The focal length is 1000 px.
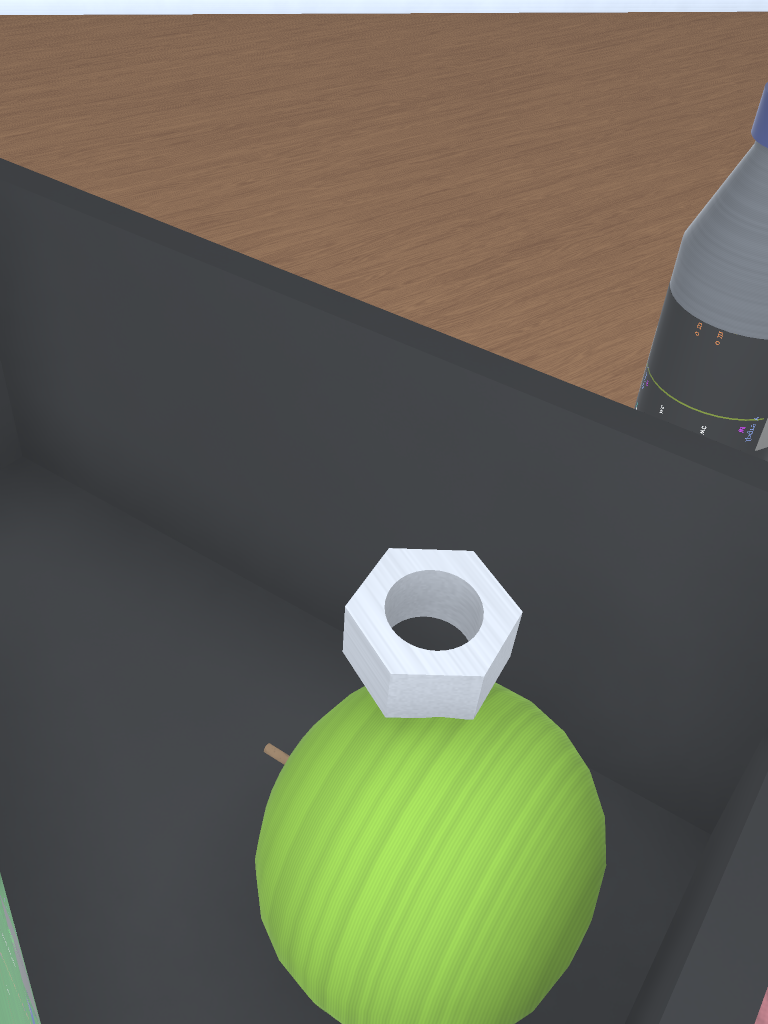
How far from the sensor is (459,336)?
1.756 metres

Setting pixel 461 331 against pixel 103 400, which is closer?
pixel 103 400

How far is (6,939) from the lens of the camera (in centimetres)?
20.6

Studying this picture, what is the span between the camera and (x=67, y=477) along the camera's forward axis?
37.8 centimetres

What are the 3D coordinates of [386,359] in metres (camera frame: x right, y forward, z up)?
(0.001, 0.255, 0.039)

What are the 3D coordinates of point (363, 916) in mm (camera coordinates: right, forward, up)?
(-4, 193, -78)

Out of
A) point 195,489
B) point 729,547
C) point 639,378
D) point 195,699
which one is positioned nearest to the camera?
point 729,547

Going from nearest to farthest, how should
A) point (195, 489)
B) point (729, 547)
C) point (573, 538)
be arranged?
point (729, 547)
point (573, 538)
point (195, 489)

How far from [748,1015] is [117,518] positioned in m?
0.282

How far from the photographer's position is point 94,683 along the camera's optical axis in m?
0.310

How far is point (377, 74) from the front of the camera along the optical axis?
2.724 m

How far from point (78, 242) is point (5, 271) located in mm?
44

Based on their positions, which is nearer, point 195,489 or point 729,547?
point 729,547

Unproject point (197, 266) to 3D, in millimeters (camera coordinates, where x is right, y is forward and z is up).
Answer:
(-51, 276, 67)

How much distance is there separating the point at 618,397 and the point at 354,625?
150.7cm

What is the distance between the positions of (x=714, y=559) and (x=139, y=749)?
0.559 ft

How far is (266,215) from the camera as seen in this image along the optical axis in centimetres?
205.6

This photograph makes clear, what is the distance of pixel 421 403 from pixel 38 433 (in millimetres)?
180

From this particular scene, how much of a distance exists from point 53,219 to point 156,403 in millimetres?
62

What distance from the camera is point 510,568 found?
0.891ft

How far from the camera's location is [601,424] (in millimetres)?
229

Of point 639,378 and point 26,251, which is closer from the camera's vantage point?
point 26,251

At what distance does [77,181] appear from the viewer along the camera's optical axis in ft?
6.948
